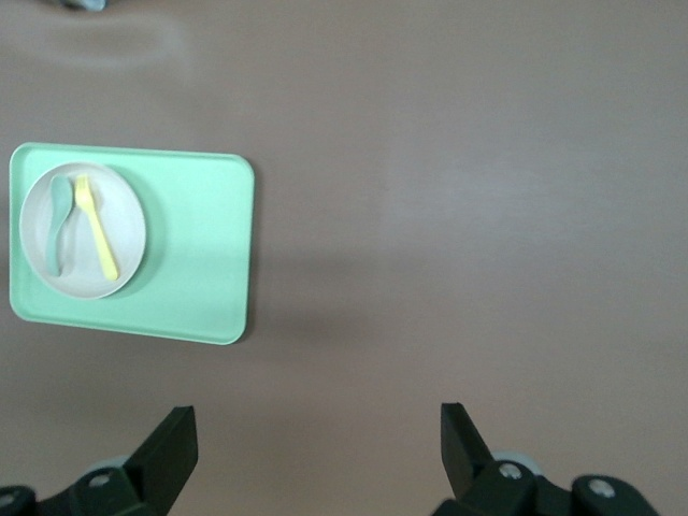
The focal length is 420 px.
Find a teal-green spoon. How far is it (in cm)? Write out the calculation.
Pixel: (60, 185)
Opposite edges: (56, 275), (63, 176)
Size in pixels = √((63 - 56)² + (275 - 176)²) = 99 px
Physical size ≈ 14.5 cm
Depth = focal length · physical size / size in pixels = 420 · 14.5 / 99 = 61.5 cm
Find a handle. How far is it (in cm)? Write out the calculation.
Pixel: (109, 266)
Opposite edges: (89, 213), (114, 280)
Size in pixels = √((114 - 89)² + (280 - 213)²) = 72 px
Physical size ≈ 10.3 cm
Depth = focal length · physical size / size in pixels = 420 · 10.3 / 72 = 60.1 cm
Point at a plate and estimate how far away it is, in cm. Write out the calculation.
Pixel: (82, 280)
Opposite edges: (82, 162), (82, 298)
Size in pixels = 298 - 162 = 136 px
Physical size ≈ 19.5 cm
Depth = focal length · physical size / size in pixels = 420 · 19.5 / 136 = 60.2 cm
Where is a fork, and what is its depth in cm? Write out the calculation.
Pixel: (84, 201)
Opposite edges: (77, 177), (111, 279)
Size in pixels = √((111 - 77)² + (279 - 177)²) = 108 px
Physical size ≈ 15.4 cm
Depth = focal length · physical size / size in pixels = 420 · 15.4 / 108 = 59.9 cm
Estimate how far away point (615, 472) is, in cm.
52.8
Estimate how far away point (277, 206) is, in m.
0.570
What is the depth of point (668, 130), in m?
0.492
